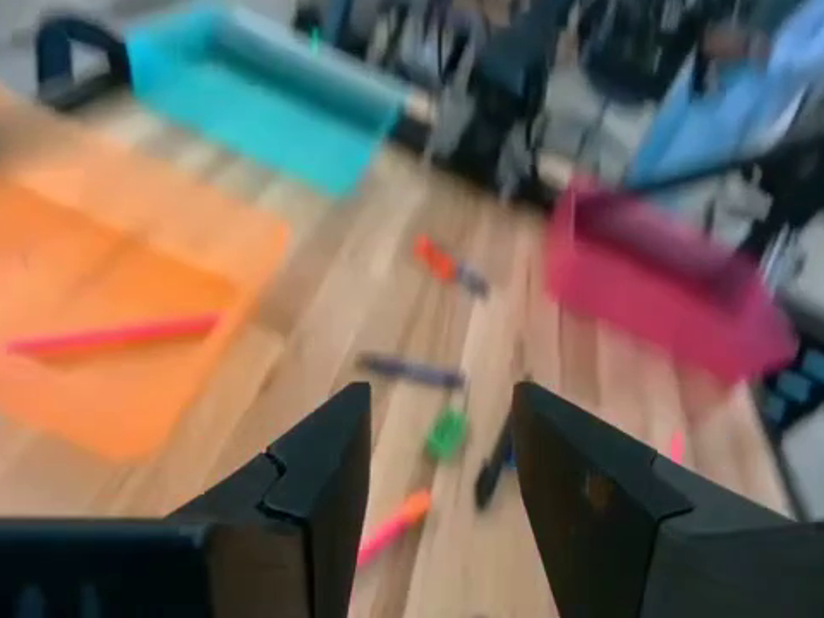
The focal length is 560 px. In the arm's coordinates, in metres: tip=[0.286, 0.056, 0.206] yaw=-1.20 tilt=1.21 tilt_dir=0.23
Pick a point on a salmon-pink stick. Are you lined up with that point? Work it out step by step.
Salmon-pink stick: pixel (409, 515)
Going straight down, the gripper lands: below the picture
Error right in the picture ~ 0.074 m
Error up in the picture ~ 0.102 m
Picture right, in the arm's axes = (cos(yaw), sin(yaw)) = (cos(-1.20), sin(-1.20)) = (0.362, -0.932)
Picture up, in the arm's axes = (-sin(yaw), cos(yaw)) = (0.932, 0.362)
Move = error right * picture right + error up * picture up = 0.074 * (0.362, -0.932) + 0.102 * (0.932, 0.362) = (0.122, -0.032) m
Goal = tip + move = (0.286, 0.056) + (0.122, -0.032) = (0.408, 0.024) m
Length of the move = sqrt(0.122**2 + (-0.032)**2) = 0.126 m
Lined up (within 0.02 m)? 0.126 >= 0.02, so no
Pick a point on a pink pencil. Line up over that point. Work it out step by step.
Pink pencil: pixel (177, 327)
Going straight down, the gripper lands: below the picture
Error right in the picture ~ -0.095 m
Error up in the picture ~ 0.208 m
Picture right, in the arm's axes = (cos(yaw), sin(yaw)) = (cos(-1.20), sin(-1.20)) = (0.362, -0.932)
Picture up, in the arm's axes = (-sin(yaw), cos(yaw)) = (0.932, 0.362)
Move = error right * picture right + error up * picture up = -0.095 * (0.362, -0.932) + 0.208 * (0.932, 0.362) = (0.159, 0.164) m
Goal = tip + move = (0.286, 0.056) + (0.159, 0.164) = (0.445, 0.220) m
Length of the move = sqrt(0.159**2 + 0.164**2) = 0.228 m
Already lined up (within 0.02 m)? 0.228 >= 0.02, so no
